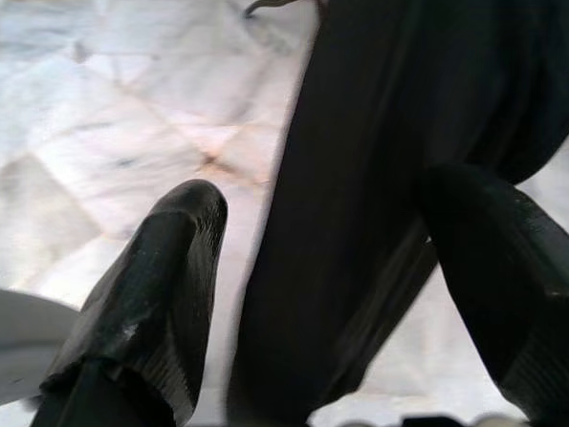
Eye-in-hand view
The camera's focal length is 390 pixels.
**Ranking the spot at (434, 399) and the spot at (323, 404) by distance from the camera, which comes out farther?**
I think the spot at (434, 399).

**Ranking the spot at (388, 95) and the spot at (23, 141) by distance from the camera, which comes out farther?**
I think the spot at (23, 141).

**Ranking the spot at (385, 63) and the spot at (242, 161) by distance from the camera, which comes out farther?**
I think the spot at (242, 161).

**The spot at (405, 397) — depth? Report lengths in cm.**
It's about 70.9 cm away.

